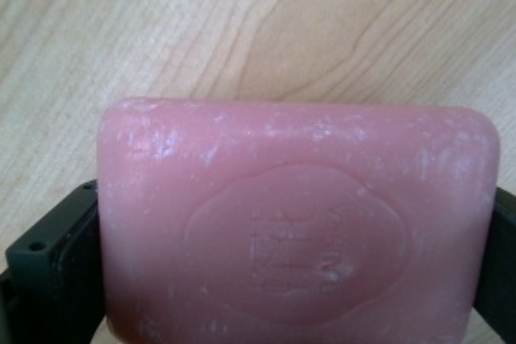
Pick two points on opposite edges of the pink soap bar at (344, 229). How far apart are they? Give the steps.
Real size: about 7.5 cm
Edges: (101, 223), (486, 234)
Size in the image = sqrt((486 - 101)^2 + (234 - 223)^2) = 385 px
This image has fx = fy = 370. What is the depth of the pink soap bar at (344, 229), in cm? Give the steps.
Depth = focal length * real size / size in the image = 370 * 7.5 / 385 = 7.2 cm
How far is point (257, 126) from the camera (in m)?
0.066
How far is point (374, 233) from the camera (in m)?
0.069
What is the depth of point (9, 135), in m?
0.099
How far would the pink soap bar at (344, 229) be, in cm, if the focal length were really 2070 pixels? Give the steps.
Depth = focal length * real size / size in the image = 2070 * 7.5 / 385 = 40.3 cm
